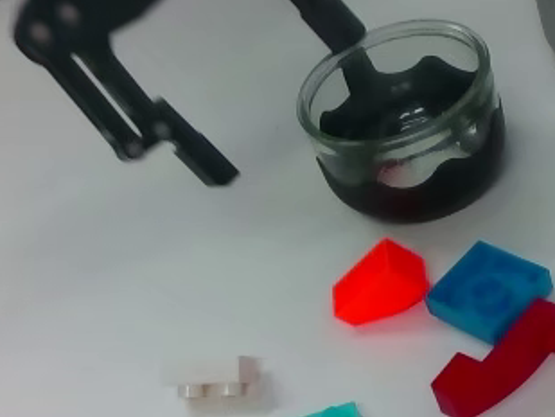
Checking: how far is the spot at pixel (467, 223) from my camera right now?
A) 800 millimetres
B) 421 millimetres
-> B
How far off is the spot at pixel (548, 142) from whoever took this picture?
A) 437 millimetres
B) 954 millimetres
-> A
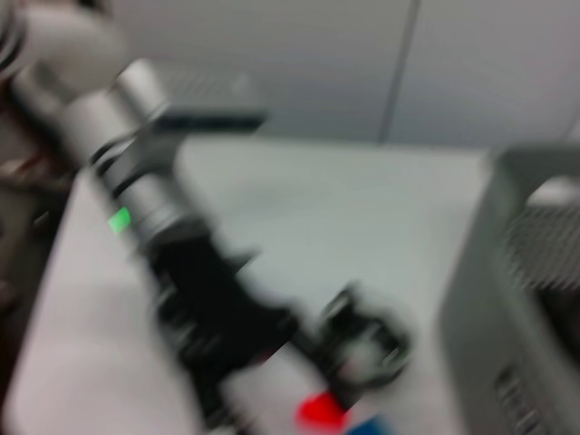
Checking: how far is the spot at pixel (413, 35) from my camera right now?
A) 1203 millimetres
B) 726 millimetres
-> B
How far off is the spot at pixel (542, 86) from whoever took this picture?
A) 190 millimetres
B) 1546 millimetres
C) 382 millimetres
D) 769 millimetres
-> D
